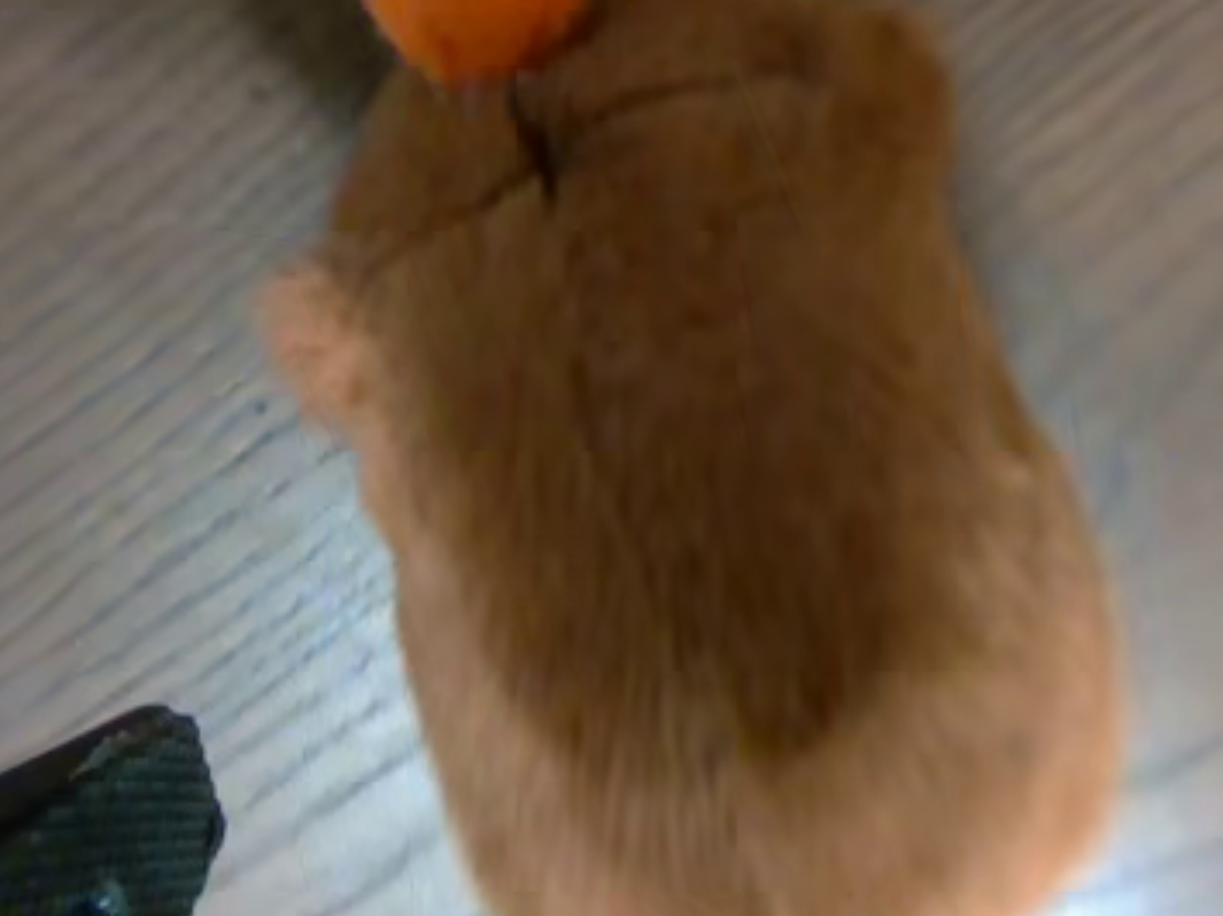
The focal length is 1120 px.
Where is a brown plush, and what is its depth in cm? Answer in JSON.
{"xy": [625, 321], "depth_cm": 8.7}
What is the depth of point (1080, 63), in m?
0.151
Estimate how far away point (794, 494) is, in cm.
8.4
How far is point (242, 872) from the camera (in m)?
0.184
